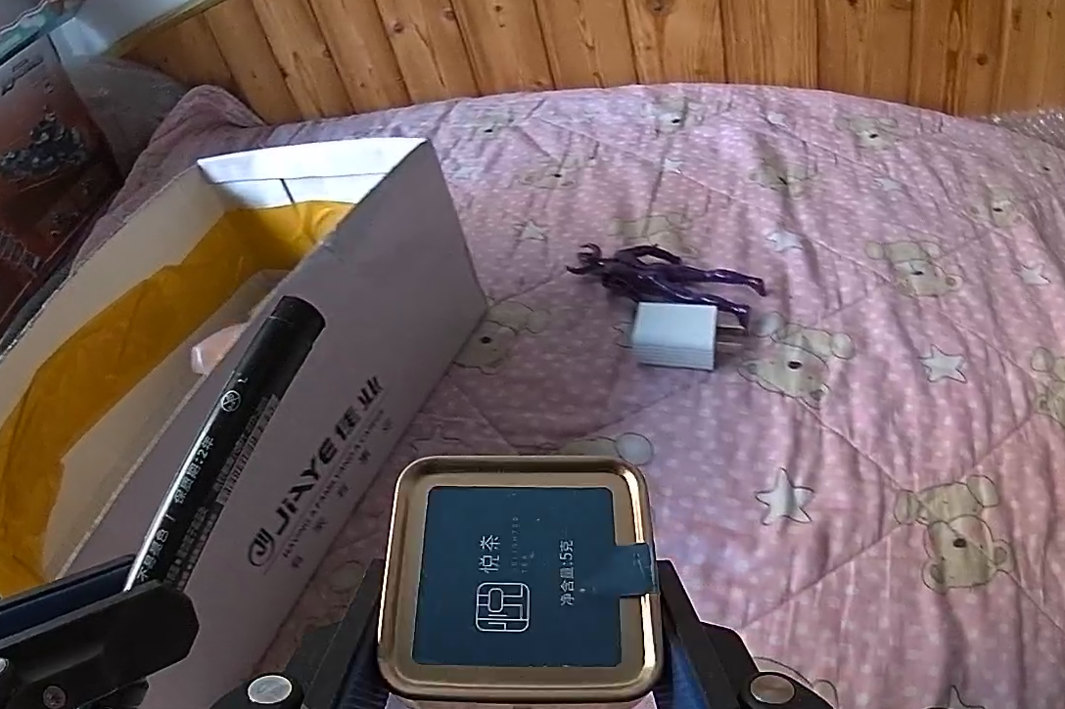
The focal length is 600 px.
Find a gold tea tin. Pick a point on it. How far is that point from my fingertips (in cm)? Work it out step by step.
Where the fingertips would meet: at (523, 584), depth ~ 12.9 cm
Gold tea tin: at (522, 600), depth ~ 9.9 cm
Forward = object depth - fingertip depth = 9.9 - 12.9 = -3.0 cm
Right of the fingertips ~ -0.1 cm
Down from the fingertips ~ -0.6 cm
Total distance = sqrt(forward**2 + right**2 + down**2) = sqrt((-3.0)**2 + (-0.1)**2 + (-0.6)**2) = 3.1 cm
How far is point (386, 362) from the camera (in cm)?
29.1
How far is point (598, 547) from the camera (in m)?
0.10
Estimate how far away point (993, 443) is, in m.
0.23
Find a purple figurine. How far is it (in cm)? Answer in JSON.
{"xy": [625, 274], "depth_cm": 34.6}
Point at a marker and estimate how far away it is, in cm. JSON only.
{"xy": [283, 340], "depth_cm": 13.6}
